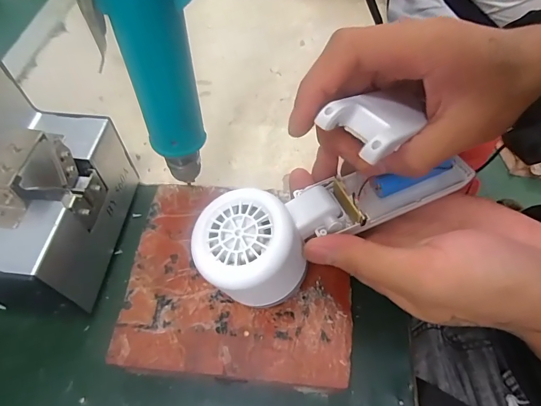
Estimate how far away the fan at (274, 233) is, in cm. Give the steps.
Edges: (197, 219), (469, 180)
Physical span ≈ 16.0 cm
Span in the image = √((469 − 197)² + (219 − 180)²) = 275 px
Focal length ≈ 370 px
Depth = focal length × physical span / span in the image = 370 × 16.0 / 275 = 21.5 cm
